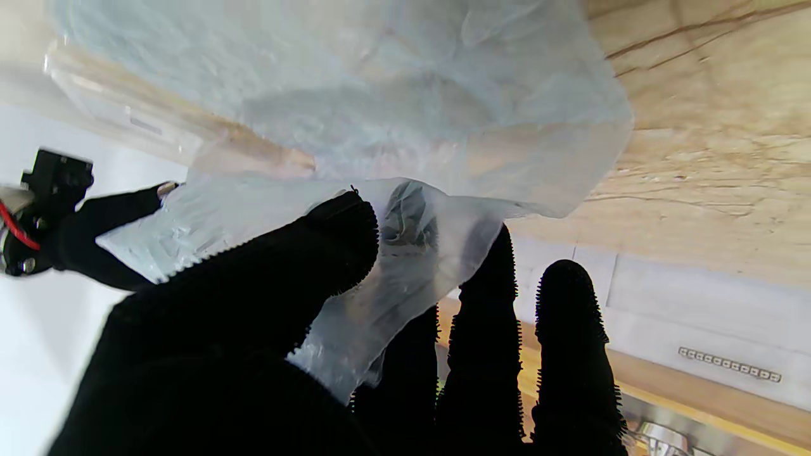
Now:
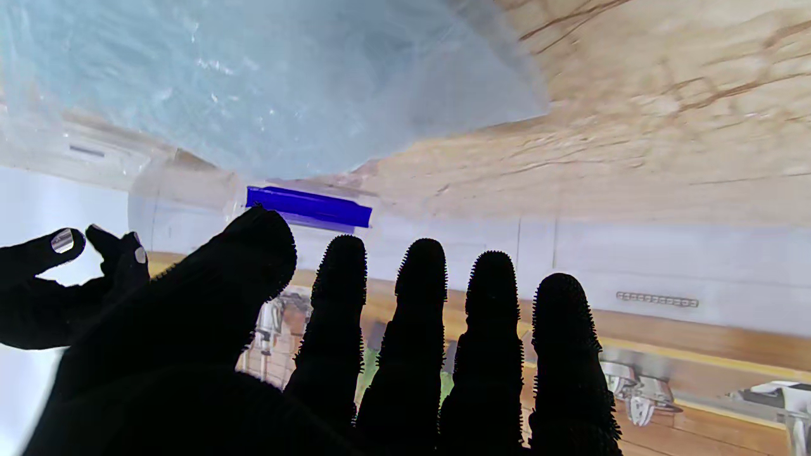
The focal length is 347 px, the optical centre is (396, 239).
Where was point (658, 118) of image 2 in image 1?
[788, 165]
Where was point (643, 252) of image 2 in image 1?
[719, 307]
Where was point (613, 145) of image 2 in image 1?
[716, 188]
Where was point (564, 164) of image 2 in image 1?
[645, 201]
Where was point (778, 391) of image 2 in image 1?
out of view
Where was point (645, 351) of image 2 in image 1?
[705, 421]
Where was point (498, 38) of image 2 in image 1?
[600, 45]
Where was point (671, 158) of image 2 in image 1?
[790, 212]
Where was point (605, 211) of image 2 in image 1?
[680, 255]
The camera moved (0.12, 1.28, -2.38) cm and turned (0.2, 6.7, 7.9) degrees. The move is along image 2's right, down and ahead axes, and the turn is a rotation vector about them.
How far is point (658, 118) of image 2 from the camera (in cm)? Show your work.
In image 1: (788, 165)
Lens distortion: too large to triangulate
Depth ≈ 18.0 cm
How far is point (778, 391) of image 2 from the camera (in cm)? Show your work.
In image 1: out of view, so can't triangulate
Depth ≈ 32.9 cm
